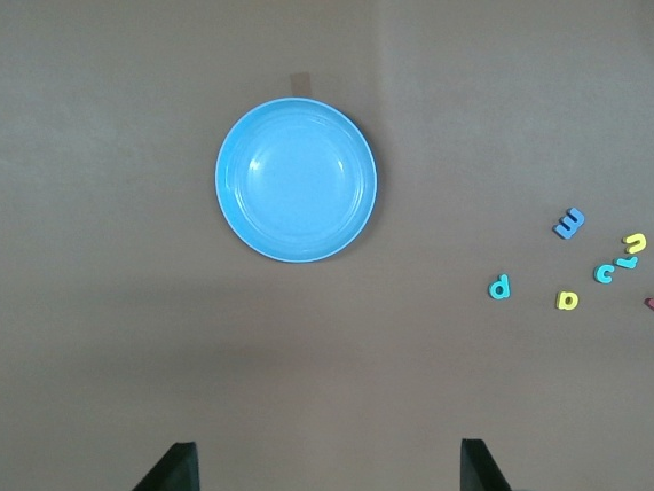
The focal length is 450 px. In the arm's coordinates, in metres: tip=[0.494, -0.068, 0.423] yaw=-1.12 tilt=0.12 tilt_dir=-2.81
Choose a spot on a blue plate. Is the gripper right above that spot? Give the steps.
Blue plate: pixel (296, 171)
Spot straight below the gripper: (356, 260)
Gap right in the image ≈ -0.073 m
Gap up in the image ≈ 0.115 m
Image right, in the arm's axes = (cos(yaw), sin(yaw)) = (cos(-1.12), sin(-1.12)) = (0.436, -0.900)
Image up, in the arm's axes = (-sin(yaw), cos(yaw)) = (0.900, 0.436)
Move = gap right × image right + gap up × image up = -0.073 × (0.436, -0.900) + 0.115 × (0.900, 0.436) = (0.072, 0.116) m
New position = tip + move = (0.494, -0.068) + (0.072, 0.116) = (0.566, 0.048) m
Length of the move = √(0.072² + 0.116²) = 0.137 m
Lined up (within 0.02 m)? 0.137 ≥ 0.02, so no
